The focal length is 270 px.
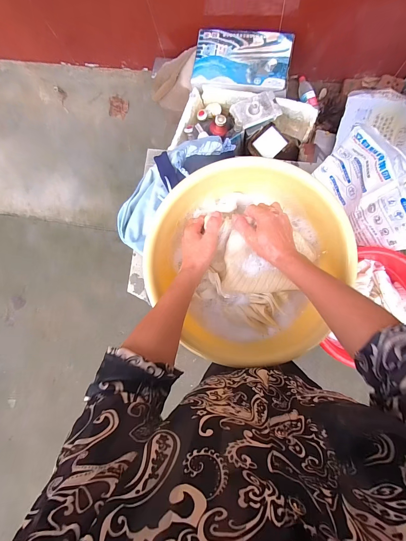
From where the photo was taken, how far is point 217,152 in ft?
3.067

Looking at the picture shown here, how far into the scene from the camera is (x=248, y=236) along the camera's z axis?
480 mm

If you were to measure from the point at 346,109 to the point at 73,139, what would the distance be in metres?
1.569

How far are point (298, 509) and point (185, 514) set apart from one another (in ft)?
0.265

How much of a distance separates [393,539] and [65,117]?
2.133m

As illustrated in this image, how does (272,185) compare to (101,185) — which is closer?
(272,185)

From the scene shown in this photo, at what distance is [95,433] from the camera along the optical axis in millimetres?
264

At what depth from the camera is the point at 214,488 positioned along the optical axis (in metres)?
0.204

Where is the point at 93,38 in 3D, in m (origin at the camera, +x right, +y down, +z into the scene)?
(-0.670, -1.421, 1.635)

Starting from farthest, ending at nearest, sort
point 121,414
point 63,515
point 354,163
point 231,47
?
1. point 231,47
2. point 354,163
3. point 121,414
4. point 63,515

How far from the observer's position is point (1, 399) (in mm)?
1450

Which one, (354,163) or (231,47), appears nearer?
(354,163)

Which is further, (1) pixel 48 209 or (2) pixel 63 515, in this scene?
(1) pixel 48 209

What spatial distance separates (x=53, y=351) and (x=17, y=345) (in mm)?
207

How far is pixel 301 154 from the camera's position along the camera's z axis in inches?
45.88

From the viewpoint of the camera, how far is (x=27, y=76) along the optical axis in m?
1.742

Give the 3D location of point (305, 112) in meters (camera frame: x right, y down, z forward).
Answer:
(0.465, -0.720, 1.215)

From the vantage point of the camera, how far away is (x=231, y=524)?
0.180 metres

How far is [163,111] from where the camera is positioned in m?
1.596

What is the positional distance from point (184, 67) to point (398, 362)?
165.3 cm

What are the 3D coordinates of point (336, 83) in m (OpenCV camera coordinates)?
(0.707, -0.993, 1.415)

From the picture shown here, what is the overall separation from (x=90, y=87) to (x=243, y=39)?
1020mm

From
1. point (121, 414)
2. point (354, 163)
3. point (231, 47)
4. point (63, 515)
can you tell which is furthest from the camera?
point (231, 47)
